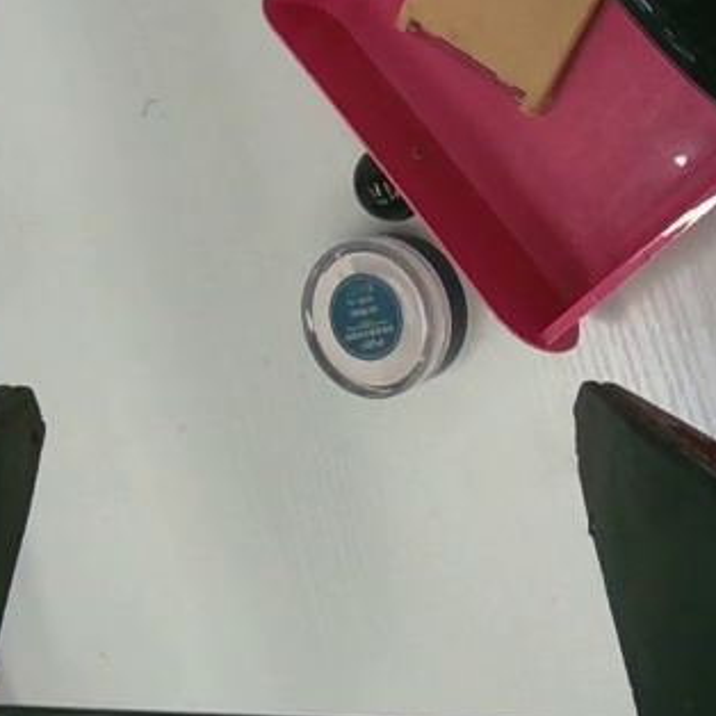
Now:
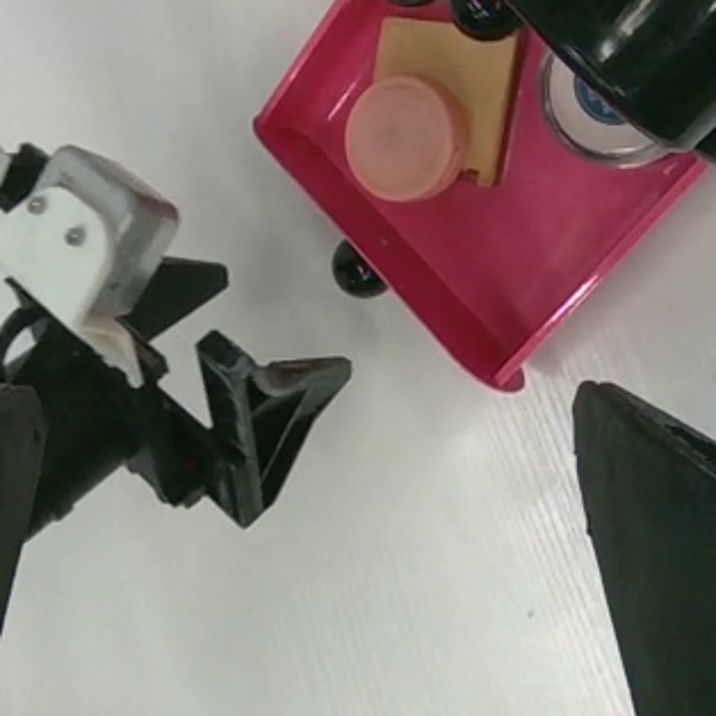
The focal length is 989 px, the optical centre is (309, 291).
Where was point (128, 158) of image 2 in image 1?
[124, 42]
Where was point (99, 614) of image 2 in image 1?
[98, 533]
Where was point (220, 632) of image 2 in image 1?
[219, 569]
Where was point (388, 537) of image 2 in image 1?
[401, 496]
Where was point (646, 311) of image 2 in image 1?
out of view
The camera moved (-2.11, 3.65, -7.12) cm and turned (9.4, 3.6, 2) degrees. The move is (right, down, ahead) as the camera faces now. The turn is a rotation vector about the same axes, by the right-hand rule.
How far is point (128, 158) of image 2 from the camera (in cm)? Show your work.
Same point in image 1: (124, 42)
Lens distortion: small
Corrected for the turn = (124, 42) rotated by (-9.4, -3.6, -2) degrees = (59, 214)
Parallax in x = 59 - 128 = -69 px
Pixels from centre = 59 - 309 = -250 px
Depth = (focal length * move right - pixels from centre * move ahead) / parallax = (989 * (-2.11) - (-250) * (-7.12)) / (-69) = (-2086.79 - 1780) / (-69) = -3866.79 / (-69) = 56.0 cm
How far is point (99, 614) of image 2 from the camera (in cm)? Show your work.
Same point in image 1: (98, 533)
Lens distortion: small
Corrected for the turn = (98, 533) rotated by (-9.4, -3.6, -2) degrees = (30, 729)
Parallax in y = 729 - 614 = 115 px
Pixels from centre = 729 - 291 = 438 px
Depth = (focal length * move down - pixels from centre * move ahead) / parallax = (989 * 3.65 - 438 * (-7.12)) / 115 = (3609.85 - (-3118.56)) / 115 = 6728.41 / 115 = 58.5 cm
